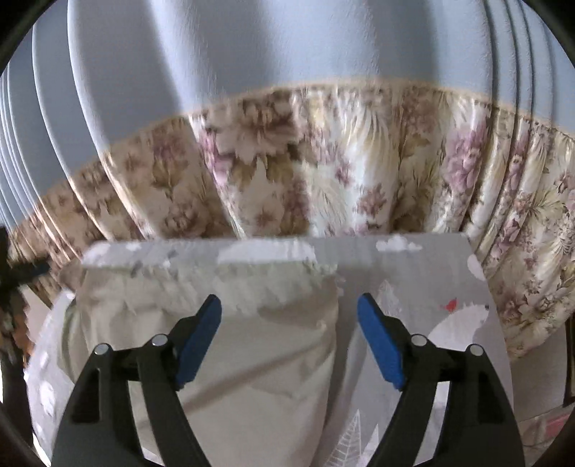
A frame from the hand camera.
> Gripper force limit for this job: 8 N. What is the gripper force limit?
8 N
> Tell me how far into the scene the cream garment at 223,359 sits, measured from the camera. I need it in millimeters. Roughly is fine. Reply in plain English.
I'd estimate 222 mm.
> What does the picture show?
A pale beige garment lies on a grey patterned surface in front of floral fabric and grey-blue curtains, with black gripper fingers in the foreground.
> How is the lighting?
The scene is lit well enough to see clearly, with soft, daylight-like light.
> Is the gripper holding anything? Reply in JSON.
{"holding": null}
